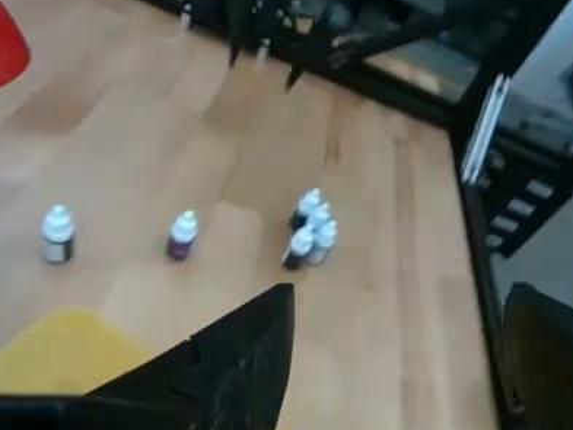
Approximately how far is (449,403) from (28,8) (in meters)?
0.591

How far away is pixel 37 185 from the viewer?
39.5 cm

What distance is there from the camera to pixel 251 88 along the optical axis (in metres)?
0.600

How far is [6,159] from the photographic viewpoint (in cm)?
40.2

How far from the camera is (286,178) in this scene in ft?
1.647

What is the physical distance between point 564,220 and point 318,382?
7.918 feet

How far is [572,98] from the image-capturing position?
268.7cm

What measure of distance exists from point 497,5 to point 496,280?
0.351 m

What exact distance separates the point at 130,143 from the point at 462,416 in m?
0.383

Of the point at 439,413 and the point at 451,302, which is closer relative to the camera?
the point at 439,413

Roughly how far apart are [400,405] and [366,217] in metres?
0.205

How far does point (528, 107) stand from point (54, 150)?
3.259 m

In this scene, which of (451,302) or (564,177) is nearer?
(451,302)

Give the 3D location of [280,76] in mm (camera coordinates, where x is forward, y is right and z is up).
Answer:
(645, -6, 187)

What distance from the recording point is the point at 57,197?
15.47 inches

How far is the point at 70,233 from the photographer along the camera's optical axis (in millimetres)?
342

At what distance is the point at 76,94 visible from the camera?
483mm

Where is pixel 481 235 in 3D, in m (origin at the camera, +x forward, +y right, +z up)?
(0.546, 0.236, -0.025)

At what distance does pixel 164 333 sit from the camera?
1.128 ft

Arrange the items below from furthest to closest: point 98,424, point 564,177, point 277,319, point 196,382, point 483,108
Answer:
point 564,177, point 483,108, point 277,319, point 196,382, point 98,424

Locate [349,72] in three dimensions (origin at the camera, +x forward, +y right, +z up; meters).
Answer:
(0.680, 0.092, 0.207)

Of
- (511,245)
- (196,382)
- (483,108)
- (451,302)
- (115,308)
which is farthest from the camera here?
(511,245)

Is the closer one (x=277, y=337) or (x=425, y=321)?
(x=277, y=337)
